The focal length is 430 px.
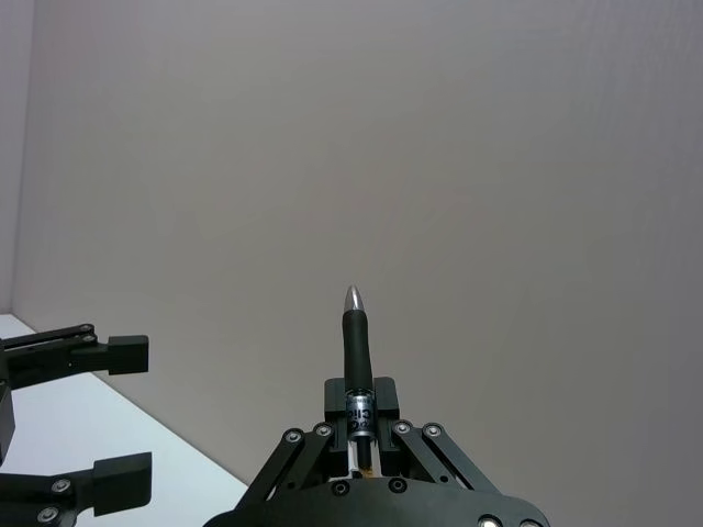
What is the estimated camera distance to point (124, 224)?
20.05 inches

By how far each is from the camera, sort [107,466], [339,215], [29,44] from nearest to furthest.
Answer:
[107,466] < [339,215] < [29,44]

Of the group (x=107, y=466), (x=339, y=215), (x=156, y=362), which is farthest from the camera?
(x=156, y=362)

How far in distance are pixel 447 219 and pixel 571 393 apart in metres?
0.132

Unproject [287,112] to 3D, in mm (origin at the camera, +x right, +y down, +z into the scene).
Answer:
(-52, -128, 364)

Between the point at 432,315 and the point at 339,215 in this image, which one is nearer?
the point at 432,315

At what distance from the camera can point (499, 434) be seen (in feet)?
0.923

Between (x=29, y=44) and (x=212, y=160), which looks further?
(x=29, y=44)

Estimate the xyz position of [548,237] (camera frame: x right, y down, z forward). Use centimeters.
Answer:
(12.0, -1.6, 25.8)

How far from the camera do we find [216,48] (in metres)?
0.404

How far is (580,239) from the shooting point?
248 mm

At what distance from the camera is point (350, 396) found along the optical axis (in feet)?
0.494

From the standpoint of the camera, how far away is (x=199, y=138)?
425 mm

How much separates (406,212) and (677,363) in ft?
0.590

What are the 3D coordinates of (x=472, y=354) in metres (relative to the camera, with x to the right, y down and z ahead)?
(0.083, 0.060, 0.289)

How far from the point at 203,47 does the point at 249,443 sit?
15.10 inches

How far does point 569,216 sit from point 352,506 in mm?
214

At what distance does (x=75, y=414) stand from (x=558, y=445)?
45.7 centimetres

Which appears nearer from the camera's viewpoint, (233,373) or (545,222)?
(545,222)

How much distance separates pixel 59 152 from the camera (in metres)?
0.593

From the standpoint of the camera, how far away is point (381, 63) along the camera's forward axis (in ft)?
1.023

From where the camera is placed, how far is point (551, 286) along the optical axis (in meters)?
0.258

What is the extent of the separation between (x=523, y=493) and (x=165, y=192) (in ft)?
1.391
